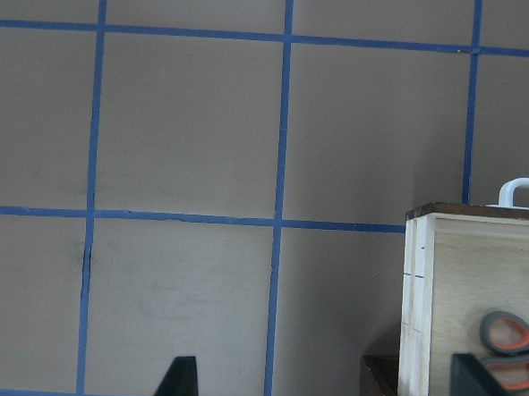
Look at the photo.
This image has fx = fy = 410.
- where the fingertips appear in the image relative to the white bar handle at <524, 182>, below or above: below
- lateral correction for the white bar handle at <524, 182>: right
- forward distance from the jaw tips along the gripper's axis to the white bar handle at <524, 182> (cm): 24
